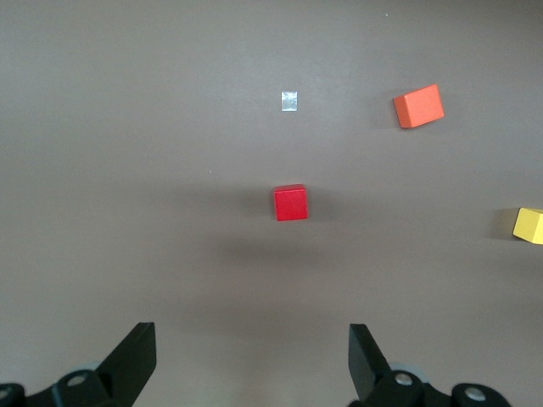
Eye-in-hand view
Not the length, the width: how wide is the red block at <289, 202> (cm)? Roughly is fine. 5 cm
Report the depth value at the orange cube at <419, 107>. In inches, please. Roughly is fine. 19 in
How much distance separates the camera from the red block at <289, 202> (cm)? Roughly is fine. 52 cm
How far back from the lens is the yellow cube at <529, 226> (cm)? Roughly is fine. 53 cm
